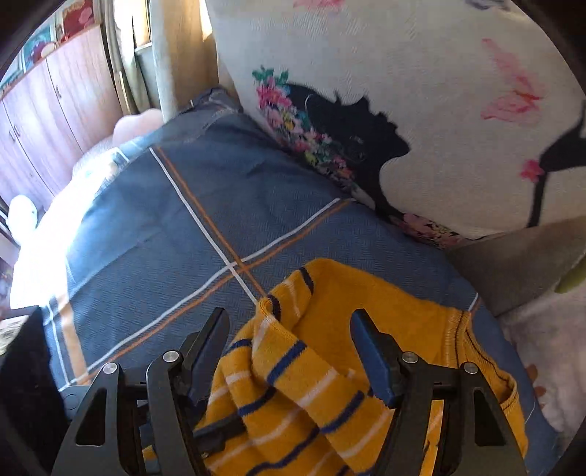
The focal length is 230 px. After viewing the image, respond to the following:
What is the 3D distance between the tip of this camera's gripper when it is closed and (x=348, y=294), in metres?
0.05

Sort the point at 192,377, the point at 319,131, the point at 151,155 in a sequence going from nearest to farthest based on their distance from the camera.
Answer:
the point at 192,377, the point at 319,131, the point at 151,155

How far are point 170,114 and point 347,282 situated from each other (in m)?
0.42

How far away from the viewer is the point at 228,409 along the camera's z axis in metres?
0.12

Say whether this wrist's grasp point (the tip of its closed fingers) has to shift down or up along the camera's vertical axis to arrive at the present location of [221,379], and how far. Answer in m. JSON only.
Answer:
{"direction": "down", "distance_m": 0.047}

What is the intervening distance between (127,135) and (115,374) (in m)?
1.04

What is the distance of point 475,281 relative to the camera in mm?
210

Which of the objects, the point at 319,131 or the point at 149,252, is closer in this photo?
the point at 319,131

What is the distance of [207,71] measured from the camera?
1.016ft

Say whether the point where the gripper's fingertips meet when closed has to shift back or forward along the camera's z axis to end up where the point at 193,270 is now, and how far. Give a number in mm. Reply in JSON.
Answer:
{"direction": "forward", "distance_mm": 51}

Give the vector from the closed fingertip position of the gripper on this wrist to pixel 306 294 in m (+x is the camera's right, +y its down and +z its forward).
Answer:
(0.010, -0.008, 0.019)

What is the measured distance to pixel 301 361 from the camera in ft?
0.34

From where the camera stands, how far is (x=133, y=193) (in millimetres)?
220

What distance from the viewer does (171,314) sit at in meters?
0.16

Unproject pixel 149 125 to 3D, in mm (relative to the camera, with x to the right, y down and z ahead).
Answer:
(-574, -525, 689)

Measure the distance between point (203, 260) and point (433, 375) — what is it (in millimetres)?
180

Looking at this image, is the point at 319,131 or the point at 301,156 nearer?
the point at 319,131

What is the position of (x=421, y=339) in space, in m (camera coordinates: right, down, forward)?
(0.102, 0.067, 0.142)

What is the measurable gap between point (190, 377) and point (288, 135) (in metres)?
0.21

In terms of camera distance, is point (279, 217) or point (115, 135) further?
point (115, 135)

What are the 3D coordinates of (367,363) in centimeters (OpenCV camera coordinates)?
(3.4, 4.8, 8.4)

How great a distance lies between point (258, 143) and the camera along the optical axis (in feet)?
0.79

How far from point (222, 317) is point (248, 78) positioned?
20.0 cm

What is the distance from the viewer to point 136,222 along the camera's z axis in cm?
20.7

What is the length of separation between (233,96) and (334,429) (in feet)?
1.54

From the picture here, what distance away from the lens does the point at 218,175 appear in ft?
0.73

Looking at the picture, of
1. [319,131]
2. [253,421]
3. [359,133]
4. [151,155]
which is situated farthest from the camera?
[151,155]
